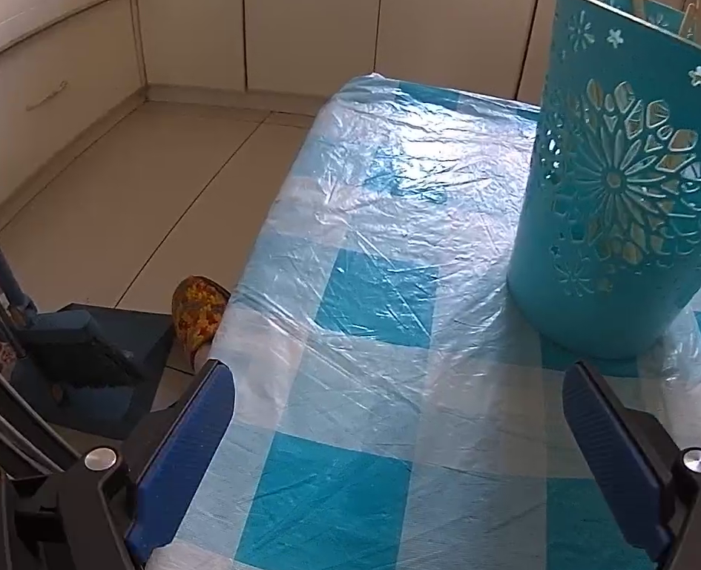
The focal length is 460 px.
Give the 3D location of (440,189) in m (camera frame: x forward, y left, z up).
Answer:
(0.293, -0.059, 0.063)

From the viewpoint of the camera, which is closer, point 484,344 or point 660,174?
point 660,174

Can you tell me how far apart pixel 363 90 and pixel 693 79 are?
1.043ft

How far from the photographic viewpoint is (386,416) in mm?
184

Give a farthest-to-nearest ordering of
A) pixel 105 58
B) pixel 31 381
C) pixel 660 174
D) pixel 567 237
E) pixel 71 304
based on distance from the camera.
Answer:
pixel 105 58
pixel 71 304
pixel 31 381
pixel 567 237
pixel 660 174

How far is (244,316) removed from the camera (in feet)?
0.709

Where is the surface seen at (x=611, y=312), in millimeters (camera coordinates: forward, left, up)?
(179, -115, -15)

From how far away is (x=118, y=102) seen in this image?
1.169 metres

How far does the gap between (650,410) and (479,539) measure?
108mm

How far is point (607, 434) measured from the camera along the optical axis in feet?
0.278

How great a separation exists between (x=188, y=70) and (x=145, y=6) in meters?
0.250

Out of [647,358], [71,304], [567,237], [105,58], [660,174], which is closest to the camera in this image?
[660,174]

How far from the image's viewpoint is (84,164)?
1072 mm

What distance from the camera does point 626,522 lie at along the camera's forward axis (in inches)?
2.75

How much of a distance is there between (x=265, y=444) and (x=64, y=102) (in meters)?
1.177

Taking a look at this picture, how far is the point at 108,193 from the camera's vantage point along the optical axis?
985 mm

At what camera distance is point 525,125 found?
0.361 metres

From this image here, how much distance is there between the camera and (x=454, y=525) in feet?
0.496

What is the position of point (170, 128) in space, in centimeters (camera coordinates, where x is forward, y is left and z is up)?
(118.5, 52.5, 43.4)

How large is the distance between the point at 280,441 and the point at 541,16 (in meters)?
1.069

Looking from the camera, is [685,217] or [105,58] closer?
[685,217]

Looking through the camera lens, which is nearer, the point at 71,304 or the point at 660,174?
the point at 660,174

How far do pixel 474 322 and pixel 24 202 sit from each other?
117.1 cm
